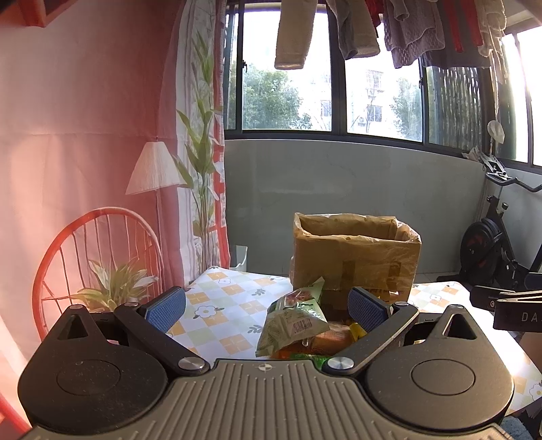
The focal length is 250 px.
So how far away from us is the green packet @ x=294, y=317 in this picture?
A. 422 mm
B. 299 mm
A. 422 mm
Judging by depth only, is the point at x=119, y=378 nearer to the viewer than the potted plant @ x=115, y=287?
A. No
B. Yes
B. Yes
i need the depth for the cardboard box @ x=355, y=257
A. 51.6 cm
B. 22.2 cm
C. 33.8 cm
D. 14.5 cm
A. 51.6 cm
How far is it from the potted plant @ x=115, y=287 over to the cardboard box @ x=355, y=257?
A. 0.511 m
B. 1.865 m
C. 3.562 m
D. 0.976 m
A. 0.511 m
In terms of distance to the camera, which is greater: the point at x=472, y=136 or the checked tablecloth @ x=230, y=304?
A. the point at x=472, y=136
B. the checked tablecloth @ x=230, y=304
A. the point at x=472, y=136
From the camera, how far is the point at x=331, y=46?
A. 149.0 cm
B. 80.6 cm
A. 149.0 cm
